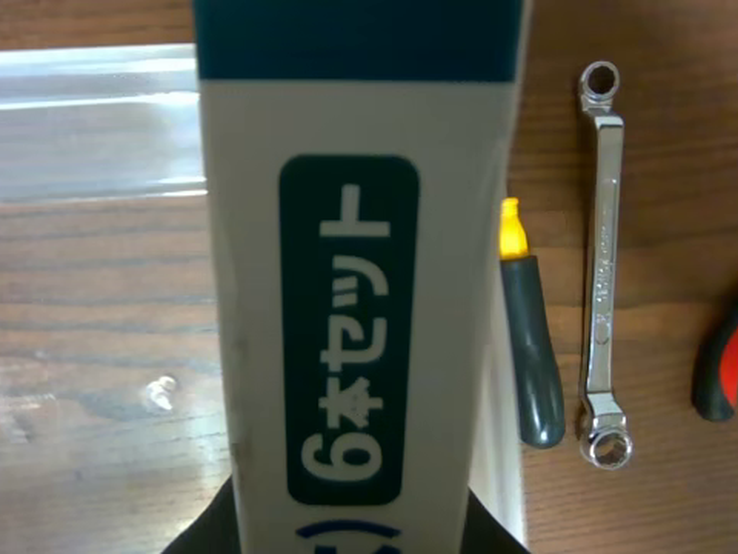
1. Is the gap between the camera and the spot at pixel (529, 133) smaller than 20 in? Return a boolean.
True
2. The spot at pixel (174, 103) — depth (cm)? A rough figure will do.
Roughly 19 cm
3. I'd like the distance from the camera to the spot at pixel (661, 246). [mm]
Roughly 221 mm
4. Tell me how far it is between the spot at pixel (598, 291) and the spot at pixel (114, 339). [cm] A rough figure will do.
Roughly 20 cm
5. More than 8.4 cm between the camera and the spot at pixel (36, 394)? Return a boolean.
True
